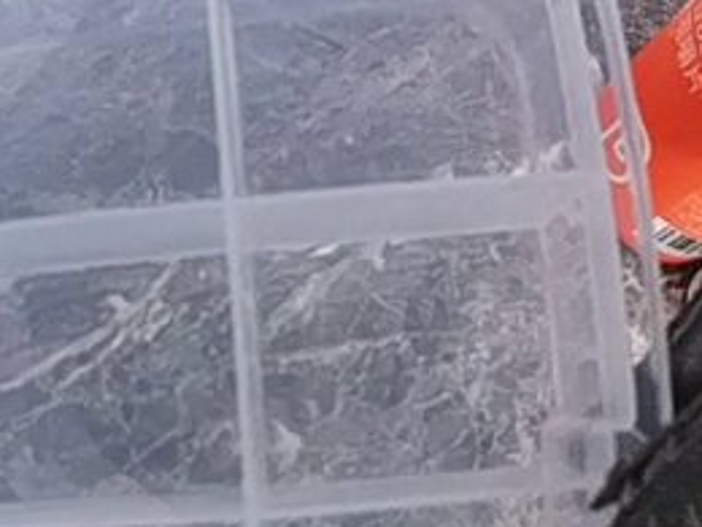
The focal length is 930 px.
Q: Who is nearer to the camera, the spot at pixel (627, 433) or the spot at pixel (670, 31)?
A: The spot at pixel (627, 433).
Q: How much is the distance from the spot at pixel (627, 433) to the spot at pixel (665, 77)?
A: 152 mm.
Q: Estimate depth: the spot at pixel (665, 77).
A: 199 mm.
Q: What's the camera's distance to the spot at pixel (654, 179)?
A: 212 mm.
